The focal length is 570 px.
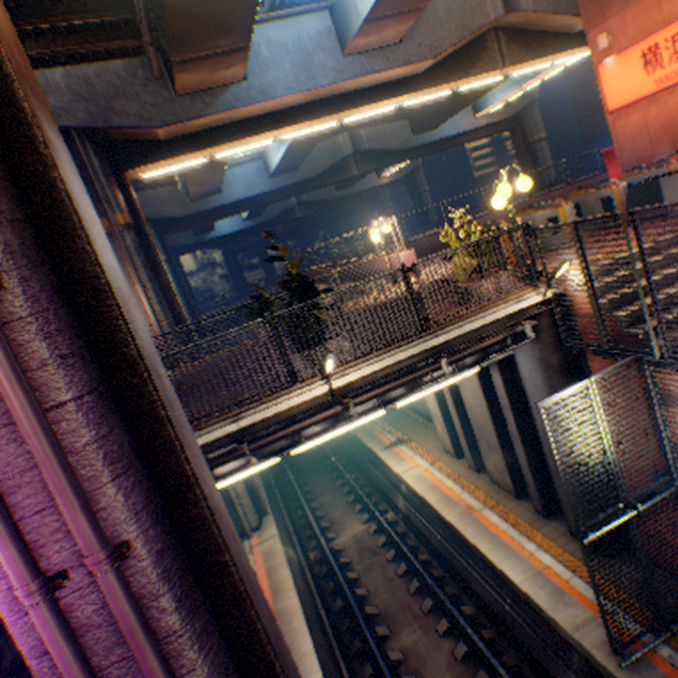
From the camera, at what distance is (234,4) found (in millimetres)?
13115

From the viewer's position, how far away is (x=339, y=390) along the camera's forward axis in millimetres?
10049

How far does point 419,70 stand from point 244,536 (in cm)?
1744

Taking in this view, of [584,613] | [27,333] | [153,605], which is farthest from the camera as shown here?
[584,613]

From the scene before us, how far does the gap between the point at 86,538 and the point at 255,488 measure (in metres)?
16.1

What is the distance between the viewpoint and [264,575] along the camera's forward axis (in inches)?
666

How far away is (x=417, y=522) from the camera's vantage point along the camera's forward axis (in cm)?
1858

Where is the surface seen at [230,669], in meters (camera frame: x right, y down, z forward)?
(-1.07, 3.42, 6.09)

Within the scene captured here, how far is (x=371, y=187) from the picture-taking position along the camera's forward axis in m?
68.4

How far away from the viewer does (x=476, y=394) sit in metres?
15.3

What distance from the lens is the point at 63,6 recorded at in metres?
14.8

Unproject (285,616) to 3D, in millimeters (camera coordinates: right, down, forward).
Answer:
(-1223, 6950, 14559)

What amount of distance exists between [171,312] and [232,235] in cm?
4875

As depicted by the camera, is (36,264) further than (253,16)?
No

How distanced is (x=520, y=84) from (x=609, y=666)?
118 feet

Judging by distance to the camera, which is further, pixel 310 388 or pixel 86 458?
pixel 310 388

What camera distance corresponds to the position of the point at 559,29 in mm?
21521

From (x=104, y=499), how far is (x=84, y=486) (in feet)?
0.65

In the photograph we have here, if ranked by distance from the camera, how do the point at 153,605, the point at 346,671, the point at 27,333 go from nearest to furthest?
the point at 27,333
the point at 153,605
the point at 346,671

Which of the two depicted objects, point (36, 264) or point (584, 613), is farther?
point (584, 613)

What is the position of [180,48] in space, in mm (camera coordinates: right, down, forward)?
(-3764, -7133, 14671)

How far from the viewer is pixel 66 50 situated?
16.4m

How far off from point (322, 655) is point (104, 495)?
10327mm
